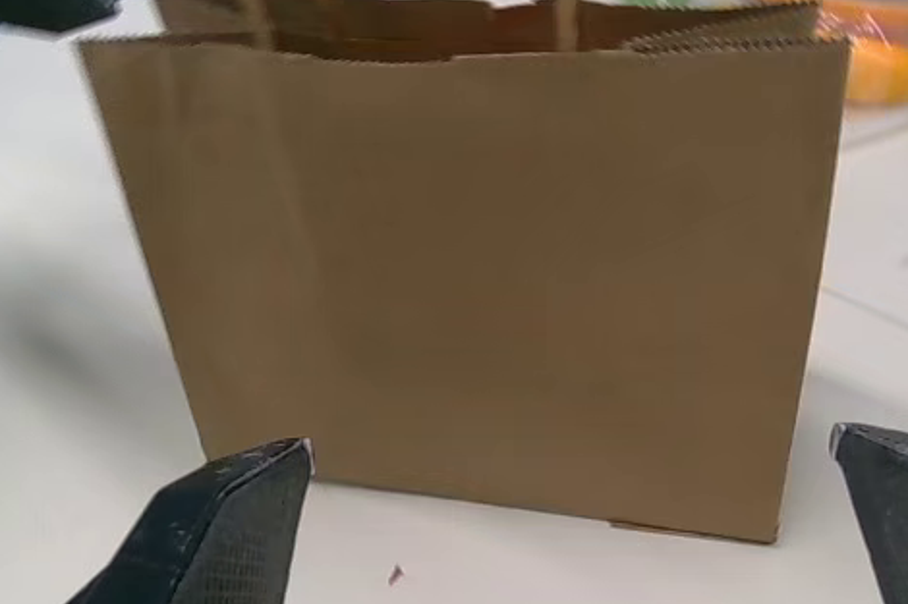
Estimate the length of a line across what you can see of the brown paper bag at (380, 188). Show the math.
Actual size ≈ 19.0 cm
Edge pixels: (113, 149), (822, 253)
Size in pixels = sqrt((822 - 113)^2 + (253 - 149)^2) = 717 px
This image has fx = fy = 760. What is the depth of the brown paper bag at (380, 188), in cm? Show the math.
Distance = focal length * actual size / size in pixels = 760 * 19.0 / 717 = 20.1 cm
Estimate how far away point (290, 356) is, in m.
0.234
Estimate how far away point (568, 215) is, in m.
0.189
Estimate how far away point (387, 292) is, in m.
0.214
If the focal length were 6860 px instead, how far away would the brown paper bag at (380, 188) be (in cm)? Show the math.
Distance = focal length * actual size / size in pixels = 6860 * 19.0 / 717 = 181.8 cm
